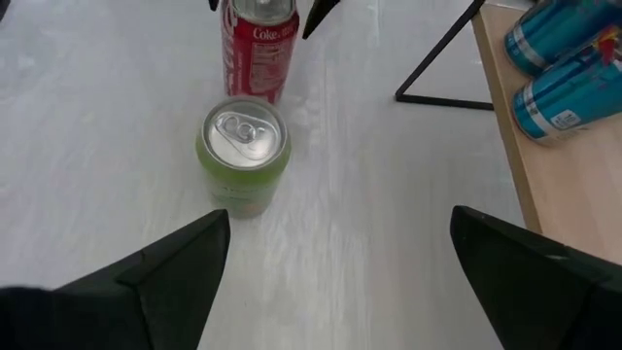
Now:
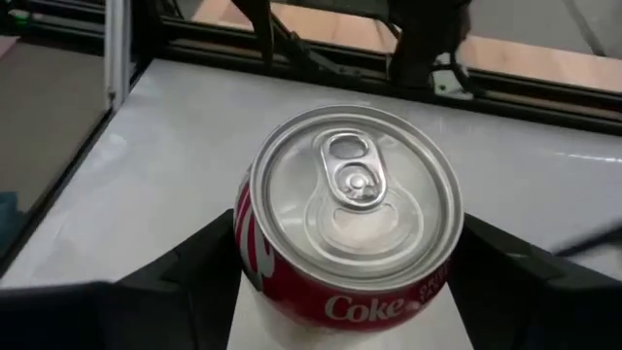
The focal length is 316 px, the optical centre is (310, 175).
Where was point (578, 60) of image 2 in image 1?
out of view
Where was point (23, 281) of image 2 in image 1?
out of view
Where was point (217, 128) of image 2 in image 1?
out of view
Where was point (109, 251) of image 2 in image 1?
[69, 70]
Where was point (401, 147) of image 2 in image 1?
moved
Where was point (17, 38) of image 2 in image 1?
out of view
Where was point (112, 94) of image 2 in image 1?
out of view
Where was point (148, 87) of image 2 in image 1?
out of view
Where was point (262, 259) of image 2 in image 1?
moved
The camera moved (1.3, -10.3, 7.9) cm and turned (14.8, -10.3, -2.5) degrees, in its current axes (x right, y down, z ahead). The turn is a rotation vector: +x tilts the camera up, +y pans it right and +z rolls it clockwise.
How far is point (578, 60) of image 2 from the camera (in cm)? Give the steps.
Match in image 1: out of view, so can't triangulate
Estimated depth ≈ 54.0 cm
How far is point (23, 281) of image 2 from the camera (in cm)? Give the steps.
Match in image 1: out of view, so can't triangulate
Estimated depth ≈ 28.8 cm
